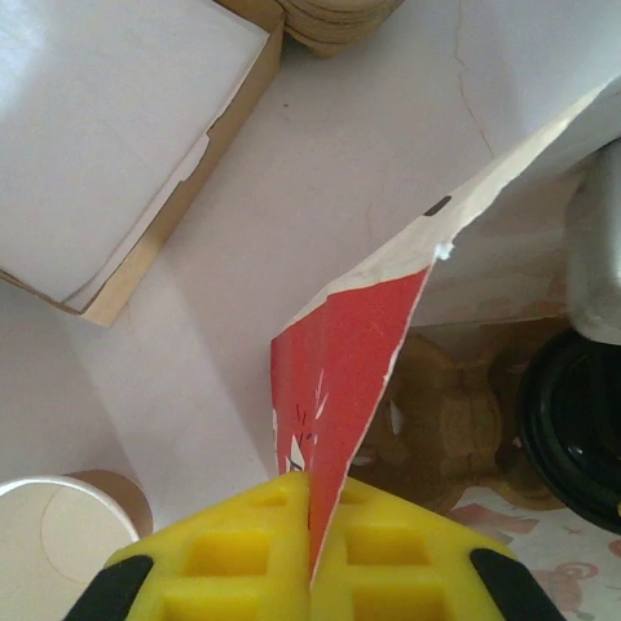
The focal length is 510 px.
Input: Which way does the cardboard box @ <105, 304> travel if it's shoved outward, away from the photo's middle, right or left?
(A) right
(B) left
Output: B
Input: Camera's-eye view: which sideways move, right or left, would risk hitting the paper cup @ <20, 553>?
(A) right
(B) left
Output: B
